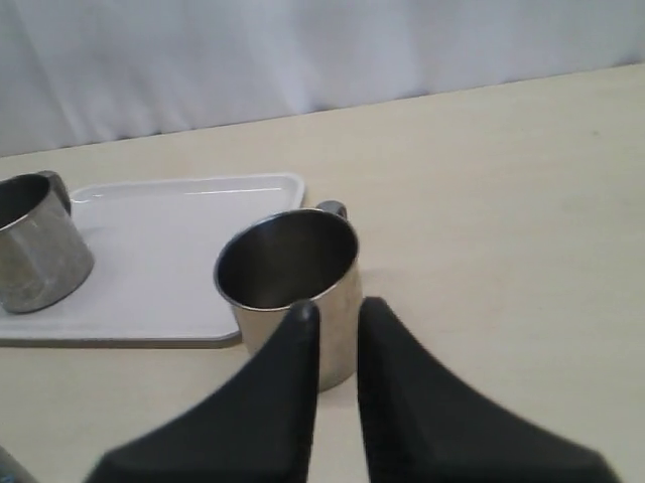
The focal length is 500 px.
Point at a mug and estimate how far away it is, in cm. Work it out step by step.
Position in the image: (45, 257)
Edge pixels: (46, 171), (46, 306)
Span in the image = 306 − 171 = 135 px
Actual span ≈ 10.9 cm
Distance = focal length × actual span ÷ span in the image = 500 × 10.9 ÷ 135 = 40.4 cm
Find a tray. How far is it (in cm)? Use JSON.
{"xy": [155, 235], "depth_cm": 46.1}
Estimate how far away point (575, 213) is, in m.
0.384
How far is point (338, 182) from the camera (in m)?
0.479
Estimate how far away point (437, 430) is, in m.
0.063
